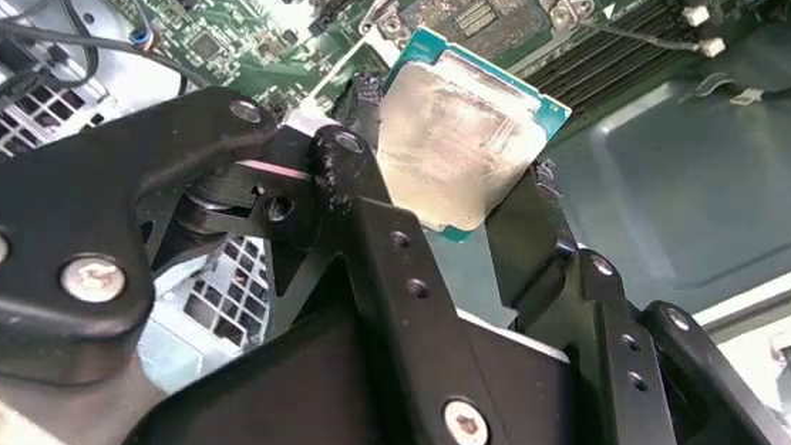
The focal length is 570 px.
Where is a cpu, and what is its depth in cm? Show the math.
Location: (464, 140)
Endpoints: (381, 100), (518, 178)
Apparent size = sqrt((518 - 381)^2 + (178 - 100)^2) = 158 px
Actual size: about 4.1 cm
Distance from the camera = focal length * actual size / apparent size = 570 * 4.1 / 158 = 14.8 cm
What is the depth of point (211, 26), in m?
0.290
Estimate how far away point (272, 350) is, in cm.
6.8
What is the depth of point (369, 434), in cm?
6.4
